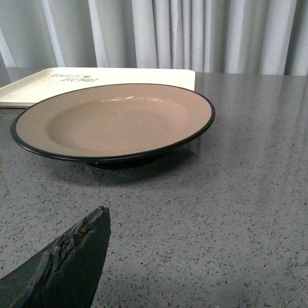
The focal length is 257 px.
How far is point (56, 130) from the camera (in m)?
0.301
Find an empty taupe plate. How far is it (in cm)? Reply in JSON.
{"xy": [113, 122], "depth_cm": 34.5}
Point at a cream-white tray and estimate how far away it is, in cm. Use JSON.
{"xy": [59, 82], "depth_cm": 57.5}
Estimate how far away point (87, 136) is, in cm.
31.9
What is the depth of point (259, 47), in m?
0.676
